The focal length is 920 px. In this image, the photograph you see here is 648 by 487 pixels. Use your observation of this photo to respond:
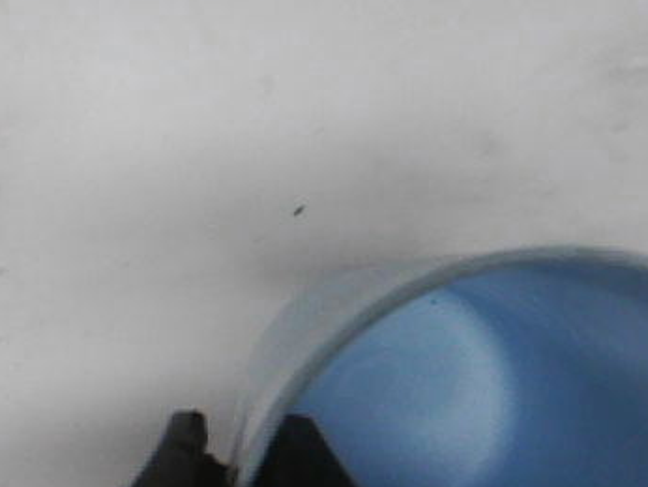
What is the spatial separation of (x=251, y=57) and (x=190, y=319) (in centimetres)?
6.7

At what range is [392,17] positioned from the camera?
23.1 centimetres

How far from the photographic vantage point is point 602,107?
0.766 feet

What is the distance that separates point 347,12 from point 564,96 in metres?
0.057

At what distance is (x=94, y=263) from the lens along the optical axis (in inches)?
8.81

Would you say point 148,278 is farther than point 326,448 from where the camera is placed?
Yes

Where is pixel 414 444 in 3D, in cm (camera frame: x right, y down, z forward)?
(2.0, 4.4, 20.4)

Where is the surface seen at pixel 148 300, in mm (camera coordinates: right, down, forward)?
(-43, 14, 224)

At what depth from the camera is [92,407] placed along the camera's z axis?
222mm

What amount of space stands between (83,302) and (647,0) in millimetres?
157

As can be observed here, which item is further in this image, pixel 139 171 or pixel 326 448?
pixel 139 171

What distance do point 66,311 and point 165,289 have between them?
2.5 centimetres

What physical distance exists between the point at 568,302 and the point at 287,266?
0.069 metres

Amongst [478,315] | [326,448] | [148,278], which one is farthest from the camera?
[148,278]

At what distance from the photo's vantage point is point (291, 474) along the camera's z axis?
0.339 ft

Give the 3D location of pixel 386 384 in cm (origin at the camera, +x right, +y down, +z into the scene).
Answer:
(1.4, 3.2, 20.5)

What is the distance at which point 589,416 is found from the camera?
0.180 meters

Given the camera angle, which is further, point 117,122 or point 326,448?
point 117,122

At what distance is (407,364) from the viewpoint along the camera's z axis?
20.5 centimetres

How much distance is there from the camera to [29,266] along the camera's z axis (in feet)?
0.730

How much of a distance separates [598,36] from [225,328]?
0.116m

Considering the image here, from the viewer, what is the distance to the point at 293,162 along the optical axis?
22.8cm

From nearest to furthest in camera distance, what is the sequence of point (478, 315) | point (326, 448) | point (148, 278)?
point (326, 448), point (478, 315), point (148, 278)
